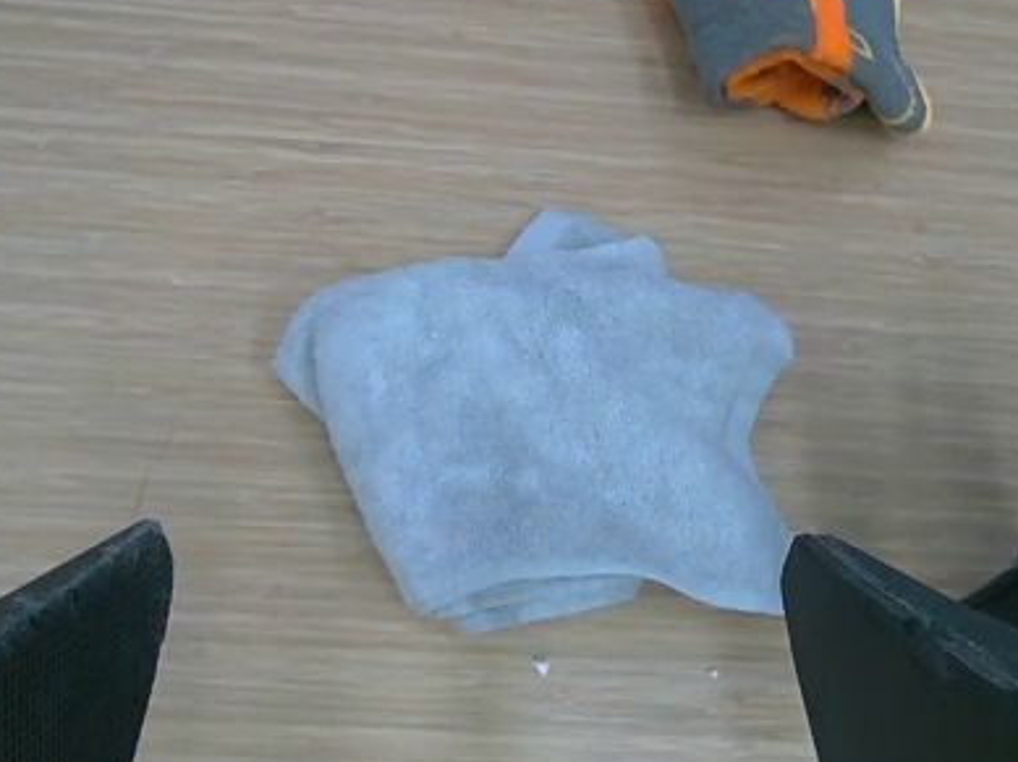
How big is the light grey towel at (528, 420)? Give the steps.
Physical size ~ 16.9 cm
Edge pixels: (330, 434), (761, 404)
Size in the image = sqrt((761 - 330)**2 + (434 - 404)**2) = 432 px
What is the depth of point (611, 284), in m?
0.38
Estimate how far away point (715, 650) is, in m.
0.39
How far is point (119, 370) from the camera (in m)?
0.41
